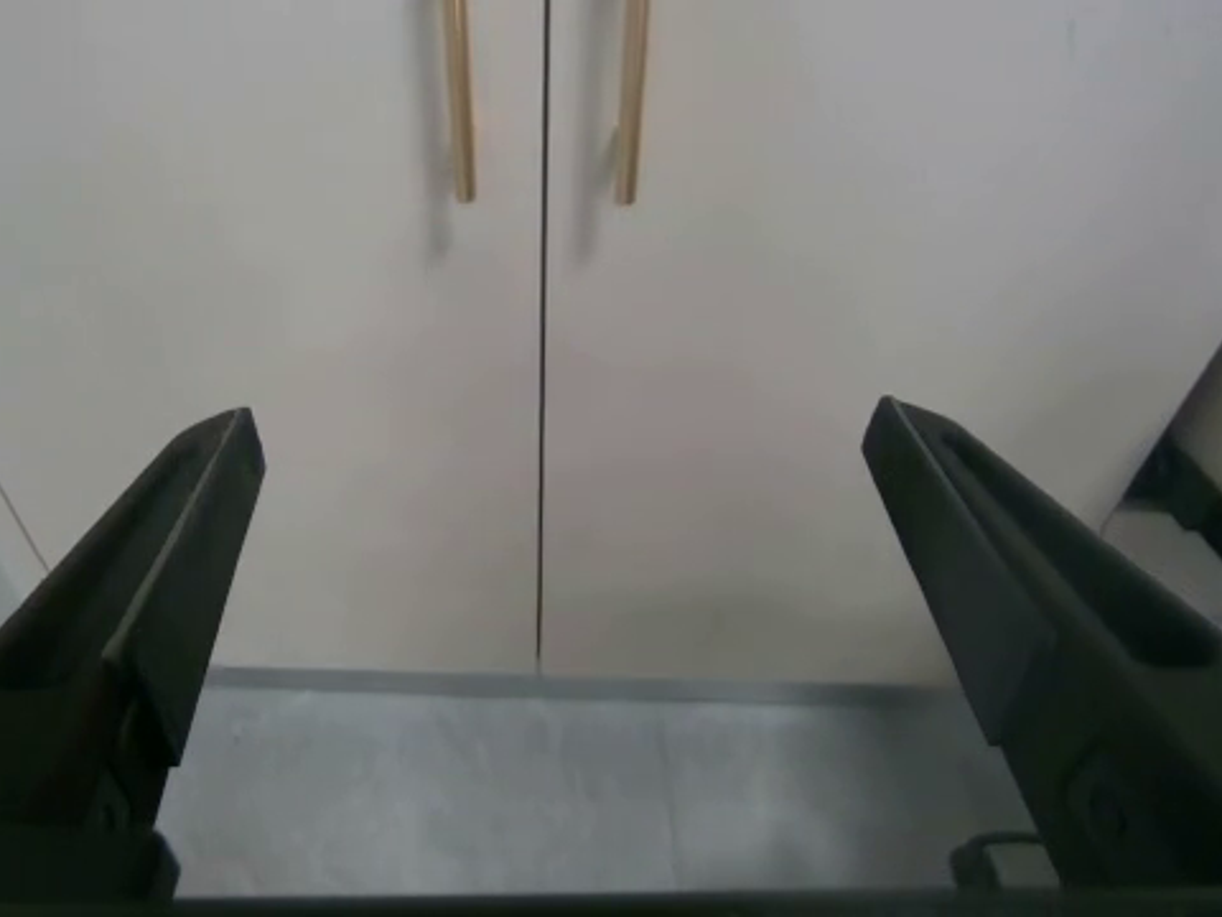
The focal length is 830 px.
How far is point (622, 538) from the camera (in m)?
0.617
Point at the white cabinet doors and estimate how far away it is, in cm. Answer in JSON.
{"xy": [790, 383], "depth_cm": 51.2}
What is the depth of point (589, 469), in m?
0.569
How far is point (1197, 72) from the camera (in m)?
0.382
